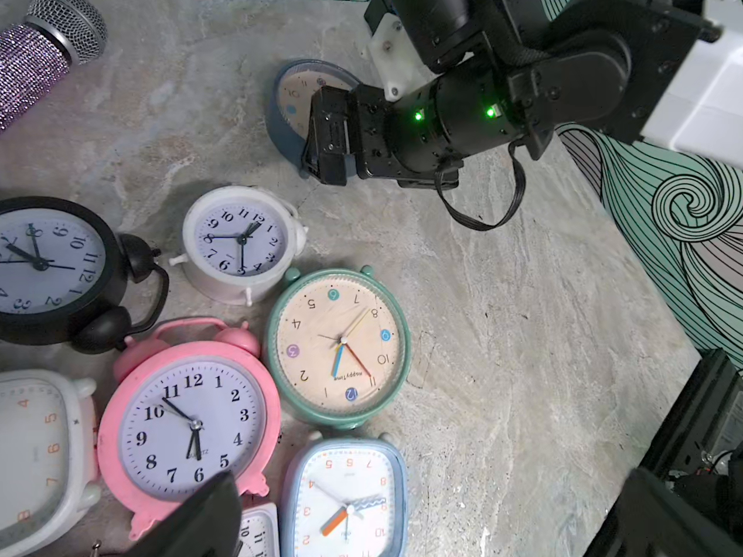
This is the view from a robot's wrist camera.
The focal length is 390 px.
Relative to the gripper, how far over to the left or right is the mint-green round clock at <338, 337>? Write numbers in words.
Left by eight centimetres.

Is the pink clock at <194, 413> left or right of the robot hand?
Left.

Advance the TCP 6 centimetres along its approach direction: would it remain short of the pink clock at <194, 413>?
Yes.

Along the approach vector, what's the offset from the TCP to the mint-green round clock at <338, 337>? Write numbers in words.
Twenty-one centimetres.

